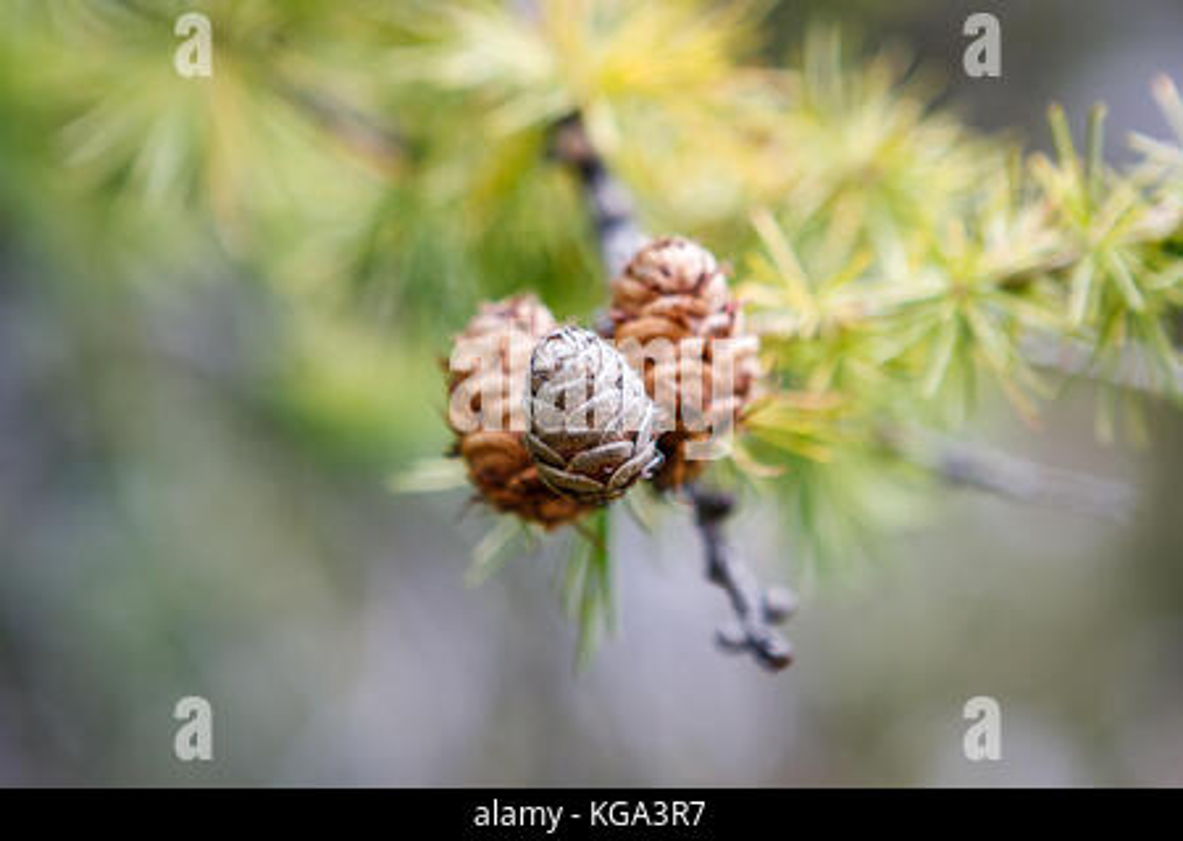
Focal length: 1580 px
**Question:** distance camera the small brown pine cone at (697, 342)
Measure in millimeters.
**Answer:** about 208 mm

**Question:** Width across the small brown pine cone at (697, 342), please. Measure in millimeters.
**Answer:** about 18 mm

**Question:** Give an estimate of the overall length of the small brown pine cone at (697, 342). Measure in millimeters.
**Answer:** about 31 mm

